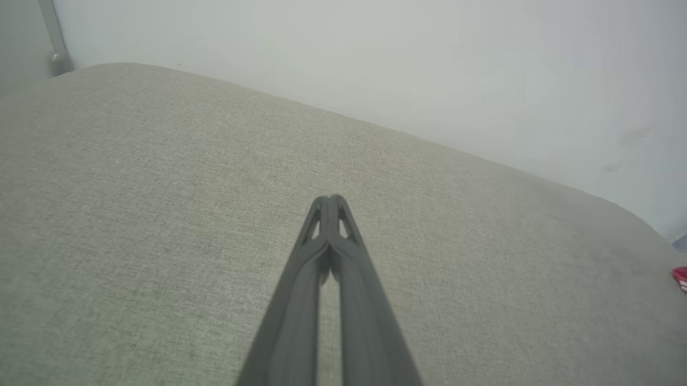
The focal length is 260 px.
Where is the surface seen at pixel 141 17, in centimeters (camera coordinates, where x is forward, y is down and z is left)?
(54.4, -35.8, 43.1)

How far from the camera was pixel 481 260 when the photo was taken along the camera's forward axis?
0.845 ft

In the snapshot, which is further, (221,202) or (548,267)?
(548,267)

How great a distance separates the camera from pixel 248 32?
21.69 inches

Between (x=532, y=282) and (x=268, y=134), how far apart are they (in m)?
0.33

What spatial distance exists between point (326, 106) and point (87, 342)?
0.58 meters

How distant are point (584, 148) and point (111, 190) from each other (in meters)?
0.94

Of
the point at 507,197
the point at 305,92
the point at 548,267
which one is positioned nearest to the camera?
the point at 548,267

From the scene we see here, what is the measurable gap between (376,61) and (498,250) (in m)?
0.46

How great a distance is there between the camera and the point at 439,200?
1.030 feet

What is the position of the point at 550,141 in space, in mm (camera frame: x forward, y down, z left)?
(656, -108, -531)

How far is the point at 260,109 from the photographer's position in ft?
1.26

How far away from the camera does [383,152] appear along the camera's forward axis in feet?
1.23

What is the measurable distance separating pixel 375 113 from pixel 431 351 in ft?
1.78

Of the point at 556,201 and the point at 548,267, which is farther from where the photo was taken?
the point at 556,201

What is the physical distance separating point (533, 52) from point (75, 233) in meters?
0.76

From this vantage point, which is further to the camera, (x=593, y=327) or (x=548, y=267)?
(x=548, y=267)

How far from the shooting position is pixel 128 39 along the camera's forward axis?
22.57 inches

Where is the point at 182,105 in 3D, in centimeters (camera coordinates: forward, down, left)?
(32.9, -9.8, 20.3)

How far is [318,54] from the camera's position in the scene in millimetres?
569

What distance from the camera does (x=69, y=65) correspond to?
61.3 cm

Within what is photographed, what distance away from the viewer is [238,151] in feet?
0.93

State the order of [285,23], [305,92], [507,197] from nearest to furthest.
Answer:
[507,197] < [285,23] < [305,92]
